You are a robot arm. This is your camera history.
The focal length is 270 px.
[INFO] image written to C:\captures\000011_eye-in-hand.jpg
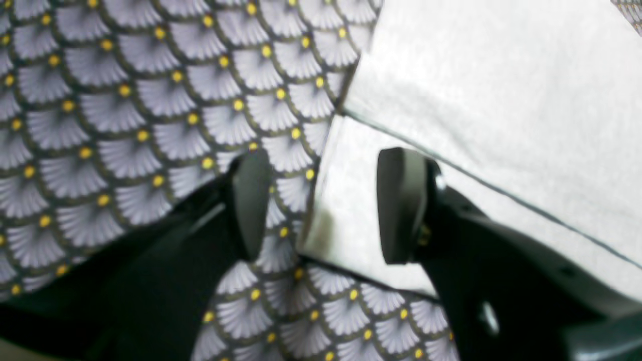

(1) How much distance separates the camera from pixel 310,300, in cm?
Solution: 17.0
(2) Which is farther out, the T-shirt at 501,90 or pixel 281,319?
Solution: T-shirt at 501,90
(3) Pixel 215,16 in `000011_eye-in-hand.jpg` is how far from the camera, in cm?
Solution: 17.5
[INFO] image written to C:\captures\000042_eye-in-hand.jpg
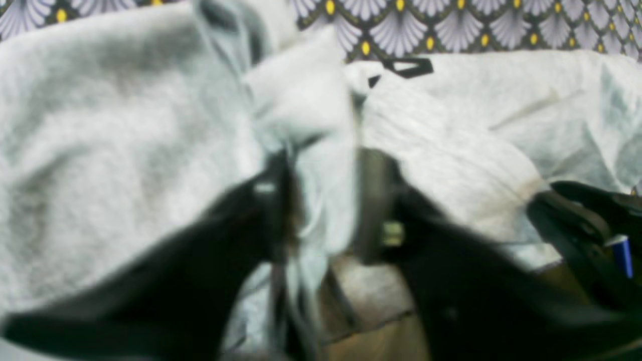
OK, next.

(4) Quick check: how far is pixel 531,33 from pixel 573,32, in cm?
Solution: 4.0
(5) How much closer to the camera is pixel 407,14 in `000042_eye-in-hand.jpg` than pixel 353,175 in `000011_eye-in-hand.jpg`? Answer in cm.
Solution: 3.4
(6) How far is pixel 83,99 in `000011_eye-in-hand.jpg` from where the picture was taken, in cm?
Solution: 15.3
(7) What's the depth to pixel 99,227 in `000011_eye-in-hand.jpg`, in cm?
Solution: 14.7
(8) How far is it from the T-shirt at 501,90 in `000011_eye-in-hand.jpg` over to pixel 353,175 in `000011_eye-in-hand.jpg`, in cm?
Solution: 14.7
